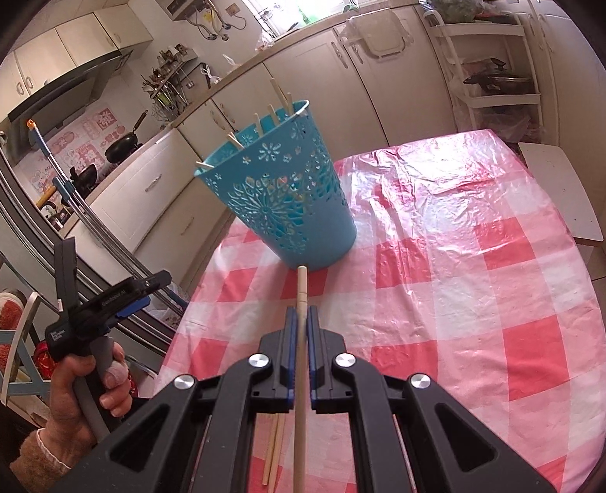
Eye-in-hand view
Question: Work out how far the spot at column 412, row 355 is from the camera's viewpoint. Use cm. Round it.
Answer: About 15 centimeters.

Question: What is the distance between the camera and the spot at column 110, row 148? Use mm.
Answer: Close to 1071 millimeters.

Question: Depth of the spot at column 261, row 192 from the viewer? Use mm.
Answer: The depth is 192 millimeters.

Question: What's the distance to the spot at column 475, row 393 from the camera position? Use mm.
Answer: Somewhere near 107 millimeters.

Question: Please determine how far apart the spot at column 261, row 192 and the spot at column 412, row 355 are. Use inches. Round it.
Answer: roughly 7 inches

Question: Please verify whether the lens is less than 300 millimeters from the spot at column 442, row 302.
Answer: yes

